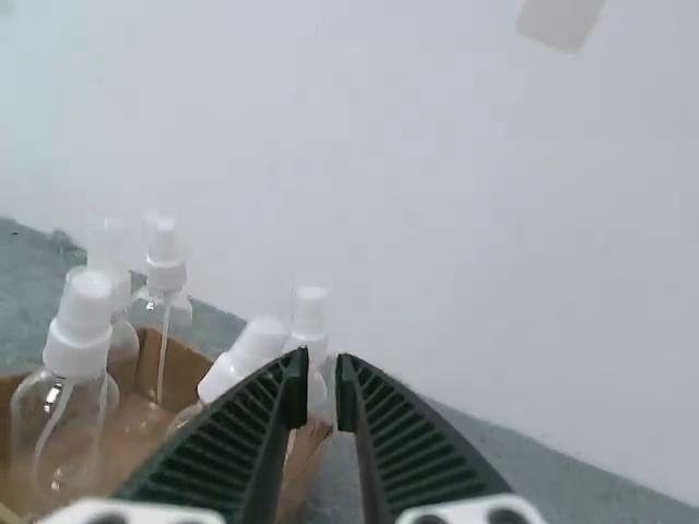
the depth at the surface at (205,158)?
About 491 mm.
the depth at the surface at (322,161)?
About 465 mm.
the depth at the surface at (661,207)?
About 398 mm.
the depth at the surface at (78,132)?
About 516 mm.
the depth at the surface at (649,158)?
About 392 mm.
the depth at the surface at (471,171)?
About 434 mm.
